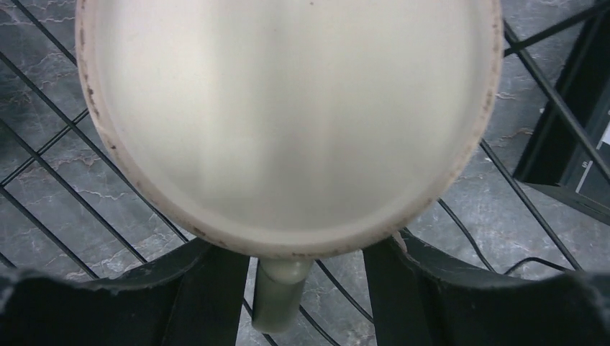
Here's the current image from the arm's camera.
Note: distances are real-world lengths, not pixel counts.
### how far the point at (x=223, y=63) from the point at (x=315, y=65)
22 mm

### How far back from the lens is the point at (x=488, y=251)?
228 mm

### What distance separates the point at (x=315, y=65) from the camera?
77 mm

